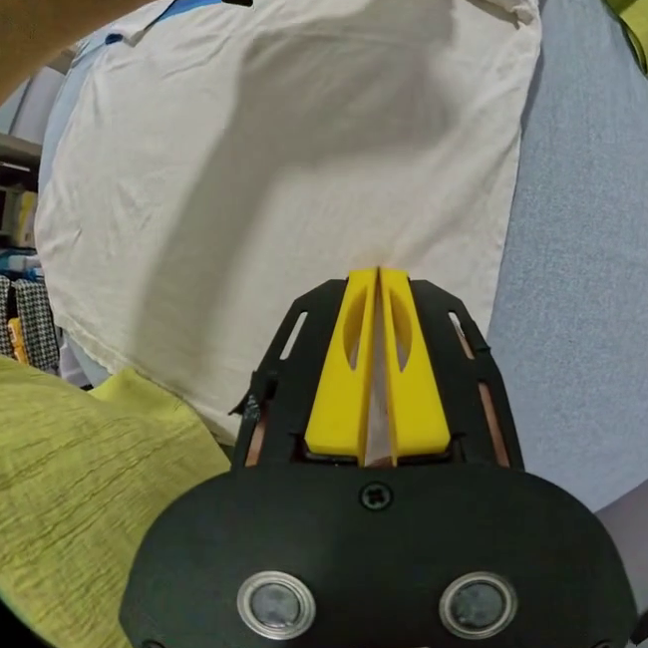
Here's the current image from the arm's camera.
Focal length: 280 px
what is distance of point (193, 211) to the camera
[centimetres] 21.5 centimetres
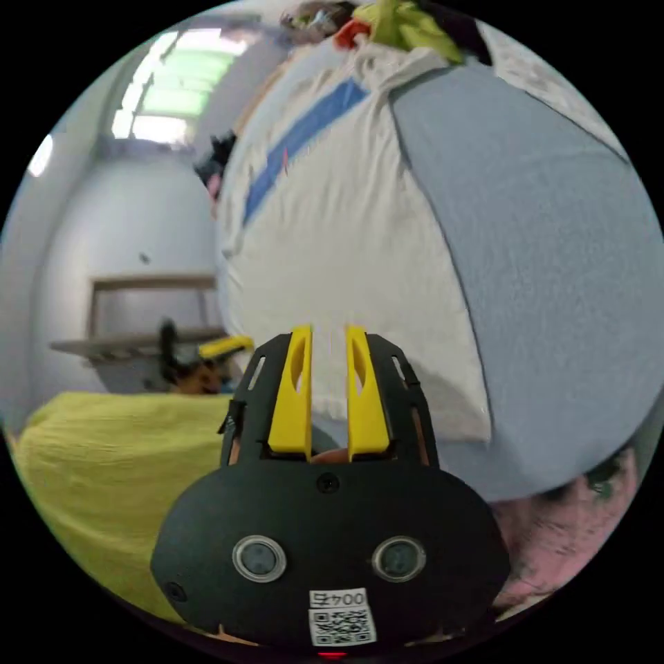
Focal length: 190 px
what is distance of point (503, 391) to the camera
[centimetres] 14.6 centimetres
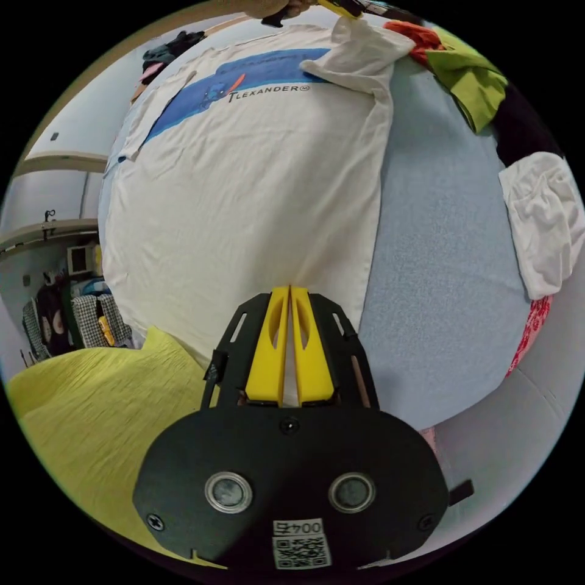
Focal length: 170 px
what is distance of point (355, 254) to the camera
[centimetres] 16.7 centimetres
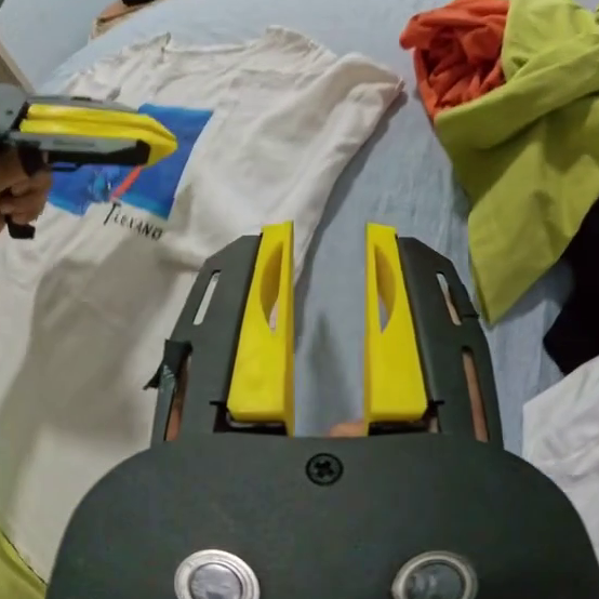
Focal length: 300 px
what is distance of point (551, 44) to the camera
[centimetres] 13.8 centimetres
